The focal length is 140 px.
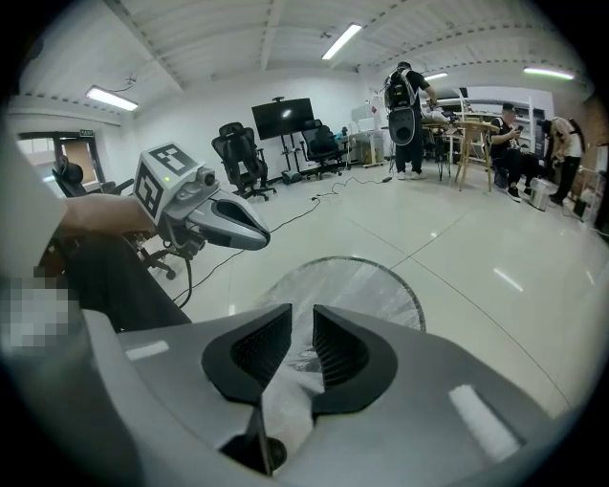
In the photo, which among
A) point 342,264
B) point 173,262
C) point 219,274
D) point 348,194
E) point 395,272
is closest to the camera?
point 342,264

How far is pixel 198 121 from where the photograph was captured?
2074 millimetres

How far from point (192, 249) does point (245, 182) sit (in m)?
2.177

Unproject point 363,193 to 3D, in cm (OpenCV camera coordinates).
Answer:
(61.2, -51.1, 137.6)

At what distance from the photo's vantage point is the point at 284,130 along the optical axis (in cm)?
247.9

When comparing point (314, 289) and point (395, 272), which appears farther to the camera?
point (395, 272)

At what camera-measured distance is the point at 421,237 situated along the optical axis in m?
0.636

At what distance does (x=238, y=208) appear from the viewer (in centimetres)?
19.6

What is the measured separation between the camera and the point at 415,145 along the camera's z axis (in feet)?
4.085

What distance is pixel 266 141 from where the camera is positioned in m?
2.735

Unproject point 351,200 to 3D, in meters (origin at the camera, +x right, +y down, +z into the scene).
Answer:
(0.440, -0.402, 1.282)

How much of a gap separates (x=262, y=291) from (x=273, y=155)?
327.0cm

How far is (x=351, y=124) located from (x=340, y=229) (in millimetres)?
3014

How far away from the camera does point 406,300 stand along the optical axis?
17.7 centimetres

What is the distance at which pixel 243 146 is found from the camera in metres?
1.688

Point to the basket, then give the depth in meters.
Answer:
[367, 284], 0.239 meters

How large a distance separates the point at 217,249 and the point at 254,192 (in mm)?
1528

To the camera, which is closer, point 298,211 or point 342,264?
point 342,264
